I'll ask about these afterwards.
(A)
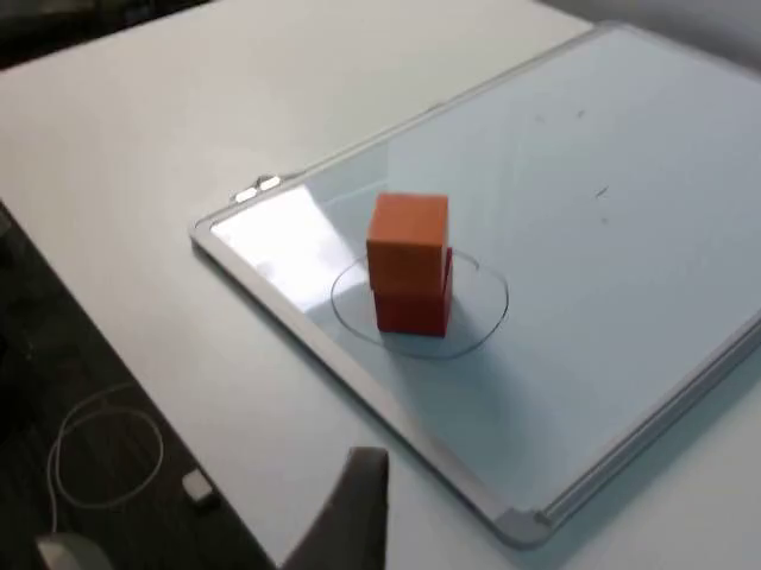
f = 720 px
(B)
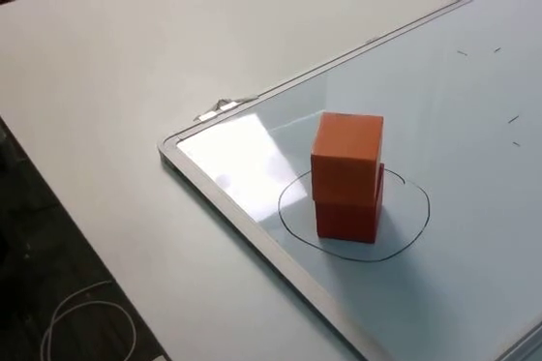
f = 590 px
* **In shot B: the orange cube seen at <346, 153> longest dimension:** 2.7 inches
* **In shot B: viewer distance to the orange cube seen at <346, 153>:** 16.9 inches
